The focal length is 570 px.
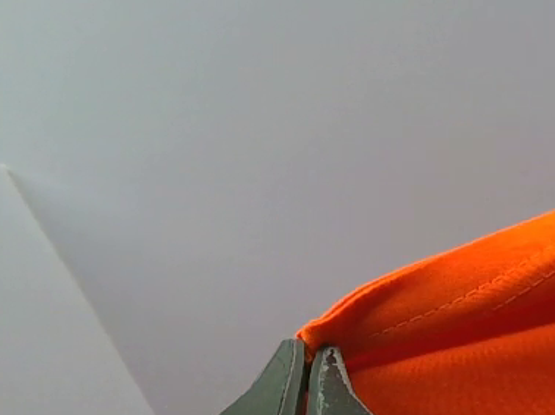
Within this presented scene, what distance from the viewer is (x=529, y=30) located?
0.53 m

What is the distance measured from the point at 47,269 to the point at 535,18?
63.6cm

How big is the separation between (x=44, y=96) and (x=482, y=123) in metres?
0.52

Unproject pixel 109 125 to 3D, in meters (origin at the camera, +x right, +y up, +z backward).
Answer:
(-0.197, 0.095, -0.712)

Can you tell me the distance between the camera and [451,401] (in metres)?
0.14

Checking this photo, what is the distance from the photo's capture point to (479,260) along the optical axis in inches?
5.50

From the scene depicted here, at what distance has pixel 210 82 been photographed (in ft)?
2.15

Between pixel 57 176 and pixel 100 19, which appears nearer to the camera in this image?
pixel 100 19

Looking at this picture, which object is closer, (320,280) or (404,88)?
(404,88)

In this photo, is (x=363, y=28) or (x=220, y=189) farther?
(x=220, y=189)

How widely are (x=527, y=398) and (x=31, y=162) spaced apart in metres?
0.74

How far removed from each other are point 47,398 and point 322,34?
0.51 metres

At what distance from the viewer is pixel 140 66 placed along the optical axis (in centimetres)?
68.4

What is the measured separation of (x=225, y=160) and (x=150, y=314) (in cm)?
22.9

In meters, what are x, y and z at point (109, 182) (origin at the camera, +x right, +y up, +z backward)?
(-0.203, 0.029, -0.728)

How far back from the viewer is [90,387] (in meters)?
0.71

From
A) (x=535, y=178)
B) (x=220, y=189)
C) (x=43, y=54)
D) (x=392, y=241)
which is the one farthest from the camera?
(x=43, y=54)

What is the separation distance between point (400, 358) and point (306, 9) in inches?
20.49

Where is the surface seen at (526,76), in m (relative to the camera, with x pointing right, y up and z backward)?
(0.238, 0.125, -0.536)

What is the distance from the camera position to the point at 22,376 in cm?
66.3

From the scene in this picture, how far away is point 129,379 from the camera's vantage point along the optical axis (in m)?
0.76

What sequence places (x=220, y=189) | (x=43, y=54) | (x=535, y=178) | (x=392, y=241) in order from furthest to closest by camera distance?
(x=43, y=54), (x=220, y=189), (x=392, y=241), (x=535, y=178)

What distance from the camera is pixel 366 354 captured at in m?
0.14
